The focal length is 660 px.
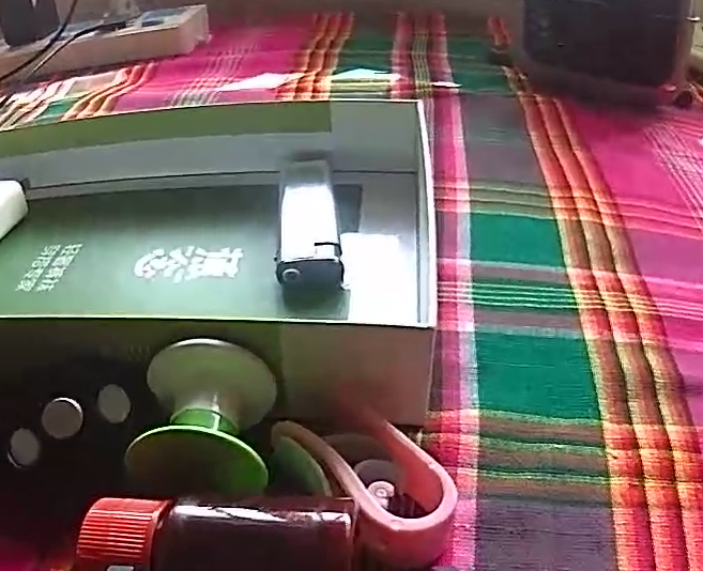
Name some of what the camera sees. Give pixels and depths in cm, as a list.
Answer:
- pink strap (405, 514): 14.5 cm
- green spool (198, 415): 14.9 cm
- shallow green box (89, 343): 16.4 cm
- lighter (308, 222): 23.7 cm
- power strip (67, 49): 48.0 cm

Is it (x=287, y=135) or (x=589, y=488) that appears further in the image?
(x=287, y=135)

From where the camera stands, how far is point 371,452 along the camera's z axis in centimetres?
15.5

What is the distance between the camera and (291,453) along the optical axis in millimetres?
154

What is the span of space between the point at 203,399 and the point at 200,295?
0.249ft

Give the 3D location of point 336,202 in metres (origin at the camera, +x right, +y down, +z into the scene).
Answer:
(-0.006, -0.034, 0.267)

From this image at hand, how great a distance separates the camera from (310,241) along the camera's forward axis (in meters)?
0.227

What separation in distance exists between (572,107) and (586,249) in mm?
163

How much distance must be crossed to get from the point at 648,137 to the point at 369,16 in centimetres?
29.7

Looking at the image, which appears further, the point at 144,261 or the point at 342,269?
the point at 144,261

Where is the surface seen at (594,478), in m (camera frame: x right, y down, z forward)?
(0.066, 0.048, 0.161)

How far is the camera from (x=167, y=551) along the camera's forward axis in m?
0.116

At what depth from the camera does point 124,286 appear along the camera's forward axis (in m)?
0.230

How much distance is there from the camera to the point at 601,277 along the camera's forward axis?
23.4cm

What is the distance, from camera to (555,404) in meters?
0.183

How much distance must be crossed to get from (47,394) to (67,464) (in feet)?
0.069

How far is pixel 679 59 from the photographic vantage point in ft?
1.165

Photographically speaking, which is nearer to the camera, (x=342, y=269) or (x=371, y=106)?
(x=342, y=269)
